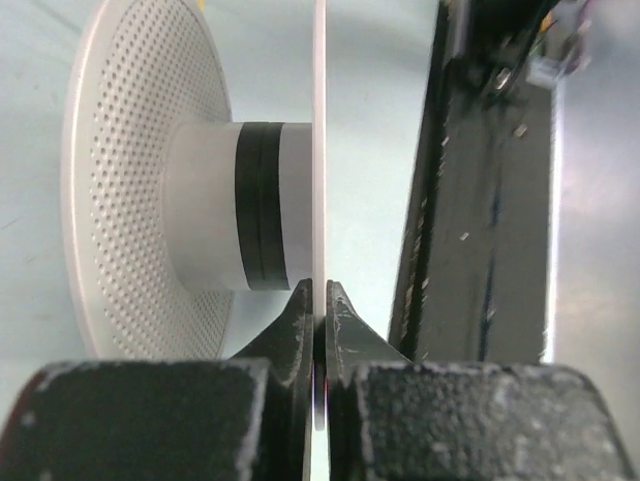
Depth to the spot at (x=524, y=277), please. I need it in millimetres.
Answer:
360 millimeters
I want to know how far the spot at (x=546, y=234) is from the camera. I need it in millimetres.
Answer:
378 millimeters
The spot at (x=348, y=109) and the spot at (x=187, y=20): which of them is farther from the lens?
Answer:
the spot at (x=348, y=109)
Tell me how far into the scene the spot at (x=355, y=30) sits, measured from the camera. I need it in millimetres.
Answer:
382 millimeters
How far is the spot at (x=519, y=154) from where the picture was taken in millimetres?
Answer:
393 millimeters
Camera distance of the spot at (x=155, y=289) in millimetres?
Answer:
152 millimeters
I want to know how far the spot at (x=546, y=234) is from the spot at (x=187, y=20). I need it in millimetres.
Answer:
352 millimeters
